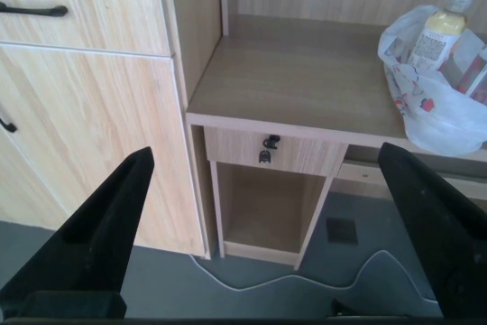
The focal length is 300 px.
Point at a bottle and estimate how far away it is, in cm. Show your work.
Location: (446, 23)
Edges: (425, 23), (456, 41)
Apparent size = √((456 − 425)² + (41 − 23)²) = 36 px
Real size ≈ 5.7 cm
Distance from the camera = focal length × real size / apparent size = 300 × 5.7 / 36 = 47.5 cm
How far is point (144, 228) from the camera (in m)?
0.844
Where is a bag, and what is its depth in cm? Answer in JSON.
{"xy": [450, 122], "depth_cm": 41.7}
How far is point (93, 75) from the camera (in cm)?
48.4
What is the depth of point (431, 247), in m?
0.094
